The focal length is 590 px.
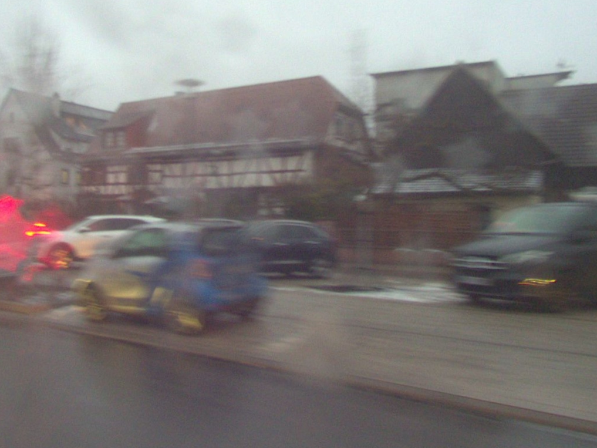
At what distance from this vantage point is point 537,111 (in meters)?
37.6

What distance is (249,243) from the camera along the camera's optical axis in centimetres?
842

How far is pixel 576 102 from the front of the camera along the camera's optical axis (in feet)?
122

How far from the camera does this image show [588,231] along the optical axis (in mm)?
10125

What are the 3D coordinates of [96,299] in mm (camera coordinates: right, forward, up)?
(-3054, 8534, -1108)

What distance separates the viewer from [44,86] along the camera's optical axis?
35.0 ft

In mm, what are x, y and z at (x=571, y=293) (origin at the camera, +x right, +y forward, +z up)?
(4247, 9958, -1055)

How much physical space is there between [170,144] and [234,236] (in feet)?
99.3

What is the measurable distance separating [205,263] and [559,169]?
31447 millimetres

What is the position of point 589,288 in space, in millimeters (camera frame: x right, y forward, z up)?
(4592, 10128, -996)

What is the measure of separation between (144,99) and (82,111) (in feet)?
111

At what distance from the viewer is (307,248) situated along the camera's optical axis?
15472 mm

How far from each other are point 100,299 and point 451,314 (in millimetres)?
5558

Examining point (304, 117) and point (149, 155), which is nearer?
point (304, 117)

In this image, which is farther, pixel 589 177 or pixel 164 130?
pixel 164 130

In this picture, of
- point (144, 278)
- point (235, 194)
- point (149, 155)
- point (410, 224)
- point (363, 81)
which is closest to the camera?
point (144, 278)

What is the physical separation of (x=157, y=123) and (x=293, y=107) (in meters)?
10.6

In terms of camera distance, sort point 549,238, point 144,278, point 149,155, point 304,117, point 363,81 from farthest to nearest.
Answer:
point 149,155 > point 304,117 > point 363,81 > point 549,238 > point 144,278

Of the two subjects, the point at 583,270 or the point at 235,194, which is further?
the point at 235,194

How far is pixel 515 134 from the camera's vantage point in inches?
1124

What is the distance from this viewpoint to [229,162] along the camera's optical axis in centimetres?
3488

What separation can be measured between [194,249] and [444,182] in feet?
69.9

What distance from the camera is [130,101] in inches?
1745
